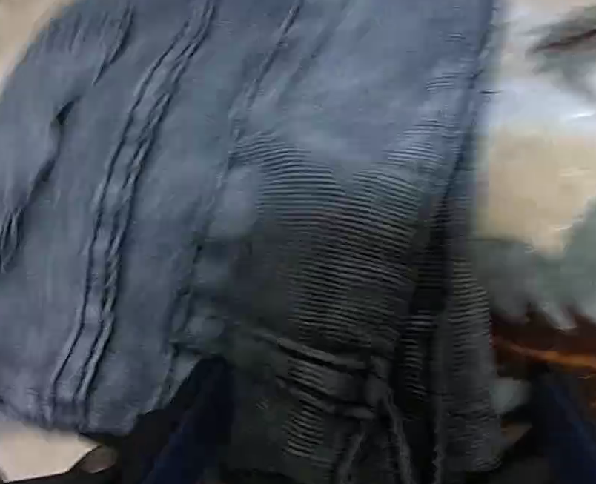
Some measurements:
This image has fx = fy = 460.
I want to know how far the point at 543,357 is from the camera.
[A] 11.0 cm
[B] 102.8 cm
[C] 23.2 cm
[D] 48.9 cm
A
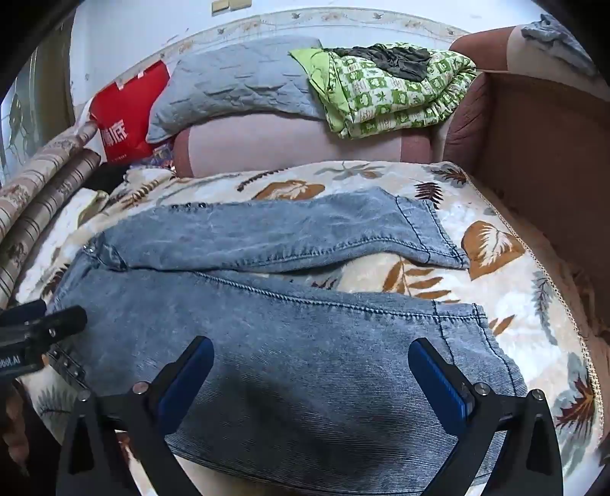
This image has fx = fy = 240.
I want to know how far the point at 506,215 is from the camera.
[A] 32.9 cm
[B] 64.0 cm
A
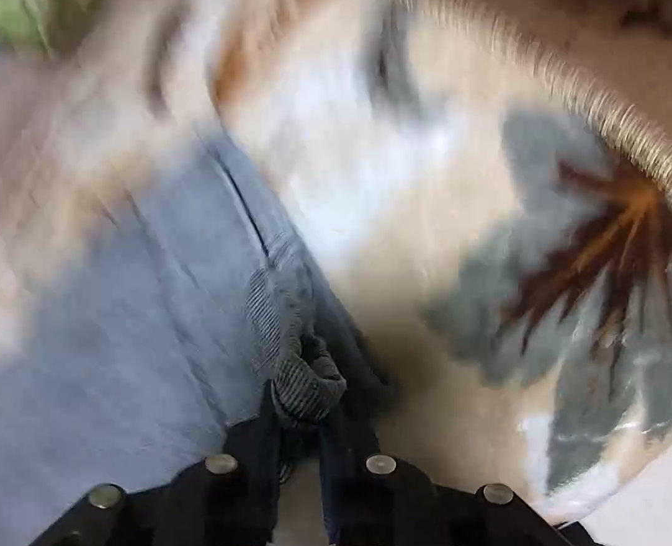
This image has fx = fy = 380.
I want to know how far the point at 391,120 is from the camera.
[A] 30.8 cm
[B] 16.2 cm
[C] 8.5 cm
B
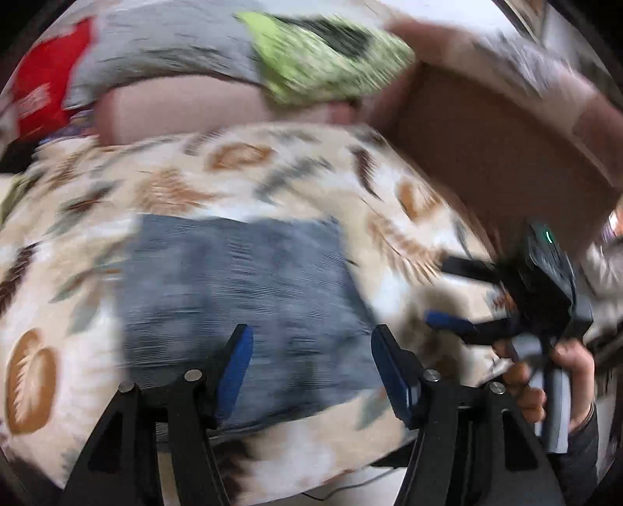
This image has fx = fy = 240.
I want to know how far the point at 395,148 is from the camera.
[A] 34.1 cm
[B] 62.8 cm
B
